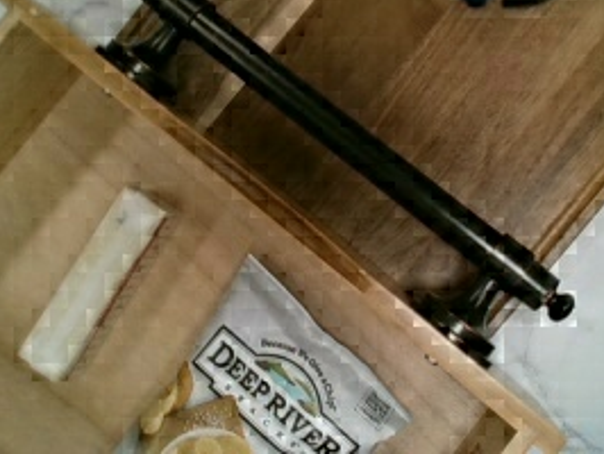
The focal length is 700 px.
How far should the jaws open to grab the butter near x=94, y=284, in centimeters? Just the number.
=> 3.1
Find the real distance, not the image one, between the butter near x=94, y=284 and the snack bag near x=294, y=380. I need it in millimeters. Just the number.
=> 130
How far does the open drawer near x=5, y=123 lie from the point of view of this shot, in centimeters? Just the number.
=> 42.8
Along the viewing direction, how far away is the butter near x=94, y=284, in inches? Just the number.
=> 16.2
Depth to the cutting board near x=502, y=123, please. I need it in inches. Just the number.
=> 17.2
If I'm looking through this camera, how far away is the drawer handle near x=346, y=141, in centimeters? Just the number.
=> 37.4
